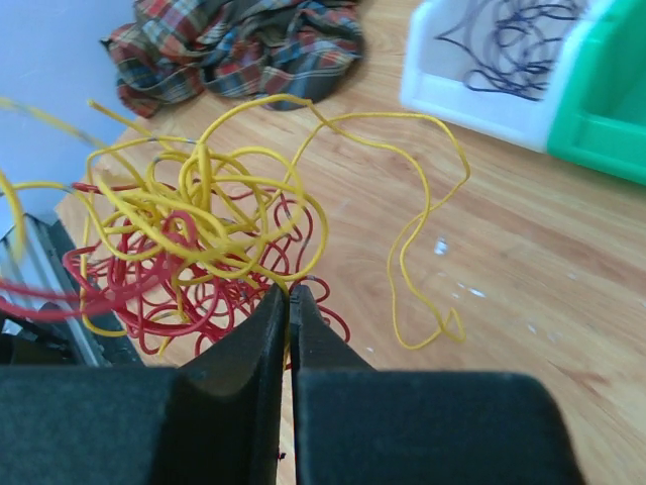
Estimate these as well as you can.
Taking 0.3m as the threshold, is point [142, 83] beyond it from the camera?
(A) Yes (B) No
(A)

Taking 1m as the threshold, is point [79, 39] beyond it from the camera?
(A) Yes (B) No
(B)

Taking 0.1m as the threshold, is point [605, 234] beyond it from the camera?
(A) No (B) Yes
(B)

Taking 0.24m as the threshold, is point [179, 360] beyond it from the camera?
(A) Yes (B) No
(A)

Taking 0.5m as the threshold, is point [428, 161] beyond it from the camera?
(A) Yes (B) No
(B)

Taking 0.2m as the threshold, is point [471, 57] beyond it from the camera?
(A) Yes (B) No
(A)

